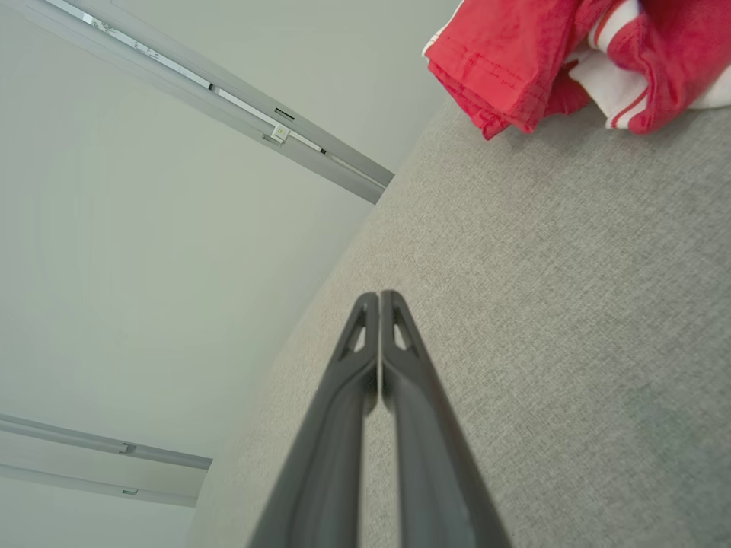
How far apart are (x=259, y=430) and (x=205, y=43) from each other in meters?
0.587

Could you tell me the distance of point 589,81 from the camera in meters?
0.178

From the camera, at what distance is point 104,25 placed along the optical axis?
551mm

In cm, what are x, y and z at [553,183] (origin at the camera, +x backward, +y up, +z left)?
(-20.2, 4.9, -10.2)

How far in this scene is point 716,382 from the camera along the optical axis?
116 millimetres

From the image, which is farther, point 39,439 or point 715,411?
point 39,439

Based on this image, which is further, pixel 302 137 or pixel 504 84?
pixel 302 137

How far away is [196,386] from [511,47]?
103.0 cm

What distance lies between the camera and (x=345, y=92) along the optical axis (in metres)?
0.651

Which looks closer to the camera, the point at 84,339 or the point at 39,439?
the point at 84,339

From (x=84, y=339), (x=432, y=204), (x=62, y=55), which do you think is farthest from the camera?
(x=84, y=339)

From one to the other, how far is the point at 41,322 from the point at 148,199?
1.352 ft

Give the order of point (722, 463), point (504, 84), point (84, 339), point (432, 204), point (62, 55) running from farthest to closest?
1. point (84, 339)
2. point (62, 55)
3. point (432, 204)
4. point (504, 84)
5. point (722, 463)

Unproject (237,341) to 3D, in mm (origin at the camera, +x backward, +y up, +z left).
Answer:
(-920, -166, 314)

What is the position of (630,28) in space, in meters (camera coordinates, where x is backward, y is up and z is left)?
(-0.144, 0.098, -0.106)

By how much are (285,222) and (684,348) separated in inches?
27.86

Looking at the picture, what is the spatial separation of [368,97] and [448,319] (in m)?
0.550

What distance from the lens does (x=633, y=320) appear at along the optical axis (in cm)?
14.3

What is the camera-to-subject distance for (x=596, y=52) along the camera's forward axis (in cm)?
17.6

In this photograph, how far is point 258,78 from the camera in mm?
624

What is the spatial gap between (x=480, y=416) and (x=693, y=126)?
157 mm

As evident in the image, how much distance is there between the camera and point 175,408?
1014mm

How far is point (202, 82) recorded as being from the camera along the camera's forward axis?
0.613m
